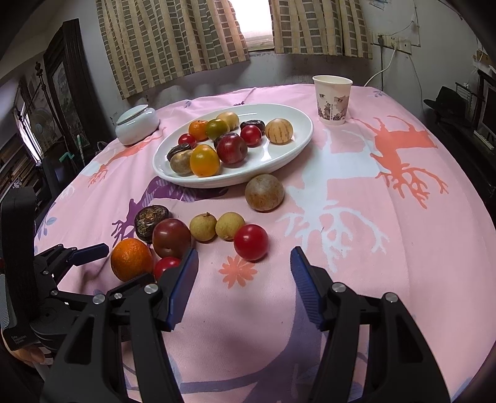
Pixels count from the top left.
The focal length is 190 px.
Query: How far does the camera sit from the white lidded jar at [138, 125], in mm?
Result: 424 mm
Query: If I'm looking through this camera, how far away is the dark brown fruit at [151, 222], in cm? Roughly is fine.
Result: 19 cm
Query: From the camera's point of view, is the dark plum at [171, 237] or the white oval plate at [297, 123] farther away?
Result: The white oval plate
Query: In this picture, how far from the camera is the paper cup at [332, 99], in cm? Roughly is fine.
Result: 26 cm
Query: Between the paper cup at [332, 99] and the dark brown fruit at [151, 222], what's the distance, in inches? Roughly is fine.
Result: 13 in
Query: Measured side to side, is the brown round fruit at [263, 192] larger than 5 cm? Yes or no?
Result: No
